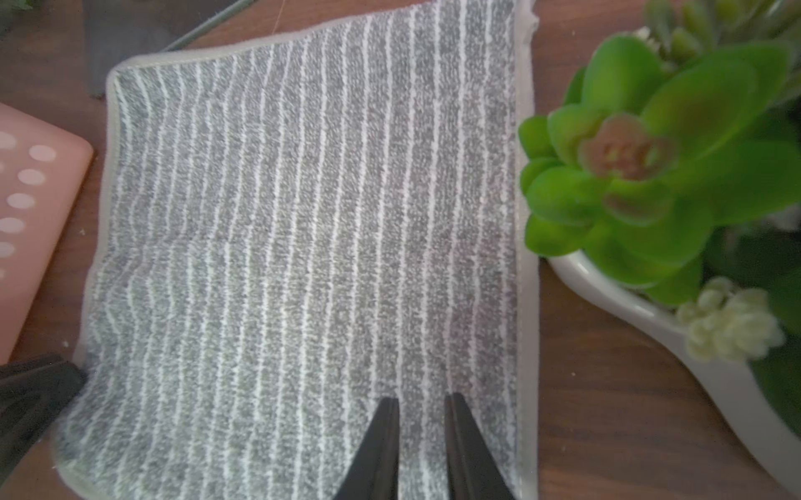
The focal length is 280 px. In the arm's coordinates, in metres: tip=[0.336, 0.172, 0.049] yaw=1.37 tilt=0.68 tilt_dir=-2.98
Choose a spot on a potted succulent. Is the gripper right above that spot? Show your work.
Potted succulent: at (650, 173)
Where the gripper would land: (430, 385)
Offset right in the image ≈ 0.062 m
Offset up in the image ≈ 0.061 m
Image right, in the arm's axes = (cos(yaw), sin(yaw)) = (cos(1.37), sin(1.37)) = (0.199, 0.980)
Image up, in the arm's axes = (-sin(yaw), cos(yaw)) = (-0.980, 0.199)
Move = offset right × image right + offset up × image up = 0.062 × (0.199, 0.980) + 0.061 × (-0.980, 0.199) = (-0.047, 0.073) m
Goal = tip + move = (0.336, 0.172) + (-0.047, 0.073) = (0.289, 0.245) m
Length of the move = √((-0.047)² + 0.073²) = 0.087 m
Lined up (within 0.02 m)? 0.087 ≥ 0.02, so no
